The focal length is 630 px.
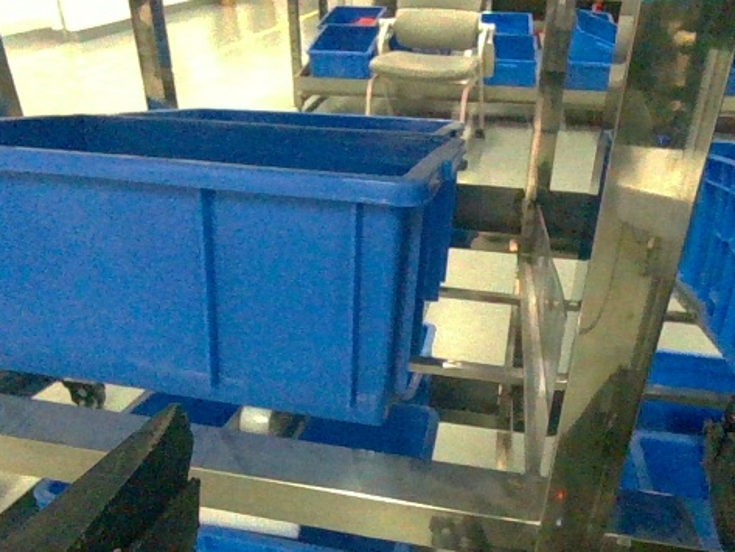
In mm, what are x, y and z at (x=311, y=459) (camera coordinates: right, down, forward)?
(-36, 121, 412)

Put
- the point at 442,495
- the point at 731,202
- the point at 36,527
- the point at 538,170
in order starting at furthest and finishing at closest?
the point at 538,170 → the point at 731,202 → the point at 442,495 → the point at 36,527

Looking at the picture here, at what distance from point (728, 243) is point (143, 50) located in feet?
2.998

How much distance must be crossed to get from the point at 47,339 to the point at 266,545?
314 mm

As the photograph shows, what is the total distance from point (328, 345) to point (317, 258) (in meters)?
0.061

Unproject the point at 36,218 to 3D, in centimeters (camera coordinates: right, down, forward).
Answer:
(-22.6, -3.9, 44.1)

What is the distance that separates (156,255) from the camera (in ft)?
1.400

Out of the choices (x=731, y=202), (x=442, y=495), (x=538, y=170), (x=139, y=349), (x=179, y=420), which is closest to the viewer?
(x=179, y=420)

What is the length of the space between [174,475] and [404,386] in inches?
14.47

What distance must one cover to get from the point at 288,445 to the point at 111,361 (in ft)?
0.495

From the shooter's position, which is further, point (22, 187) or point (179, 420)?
point (22, 187)

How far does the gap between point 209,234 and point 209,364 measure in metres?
0.093

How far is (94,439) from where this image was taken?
43.4cm

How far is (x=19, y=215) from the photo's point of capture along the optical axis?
443 millimetres

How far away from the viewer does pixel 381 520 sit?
1.280 feet

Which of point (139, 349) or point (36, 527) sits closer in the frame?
point (36, 527)

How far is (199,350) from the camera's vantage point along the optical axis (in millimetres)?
444

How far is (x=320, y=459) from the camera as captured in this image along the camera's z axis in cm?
41.2

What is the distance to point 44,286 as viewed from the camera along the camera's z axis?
18.11 inches

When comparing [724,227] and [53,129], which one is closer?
[724,227]

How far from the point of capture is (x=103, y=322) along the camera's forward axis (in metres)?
0.458

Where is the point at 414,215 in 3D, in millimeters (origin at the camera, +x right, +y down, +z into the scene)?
(31, -39, 407)

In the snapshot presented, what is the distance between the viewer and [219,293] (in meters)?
0.427
